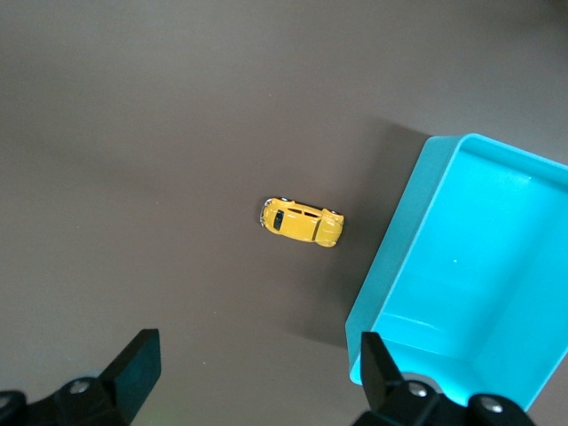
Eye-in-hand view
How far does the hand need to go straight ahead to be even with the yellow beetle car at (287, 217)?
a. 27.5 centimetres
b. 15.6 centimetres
a
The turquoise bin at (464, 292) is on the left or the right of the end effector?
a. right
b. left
a
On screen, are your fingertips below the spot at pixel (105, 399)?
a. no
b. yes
a
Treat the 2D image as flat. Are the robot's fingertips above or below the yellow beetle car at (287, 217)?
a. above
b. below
b
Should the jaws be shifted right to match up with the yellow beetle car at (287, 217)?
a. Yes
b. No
a
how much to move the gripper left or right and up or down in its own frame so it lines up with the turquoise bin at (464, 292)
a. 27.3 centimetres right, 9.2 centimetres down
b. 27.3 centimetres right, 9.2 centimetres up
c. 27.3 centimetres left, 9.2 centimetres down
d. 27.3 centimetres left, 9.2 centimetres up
a
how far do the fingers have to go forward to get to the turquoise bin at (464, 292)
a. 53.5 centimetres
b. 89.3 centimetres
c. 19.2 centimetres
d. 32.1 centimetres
d
